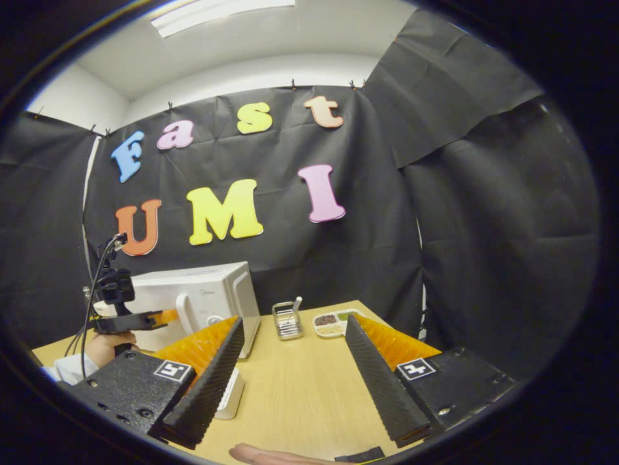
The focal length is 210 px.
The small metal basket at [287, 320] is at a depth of 61.3 centimetres.
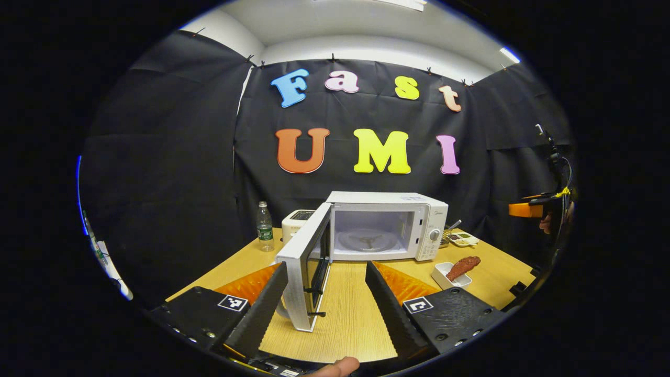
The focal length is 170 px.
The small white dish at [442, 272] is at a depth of 35.3 centimetres.
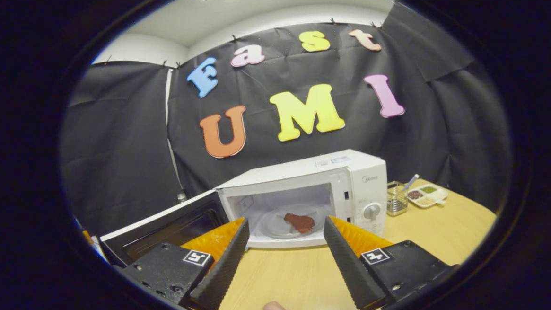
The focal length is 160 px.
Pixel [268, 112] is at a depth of 81.4 centimetres.
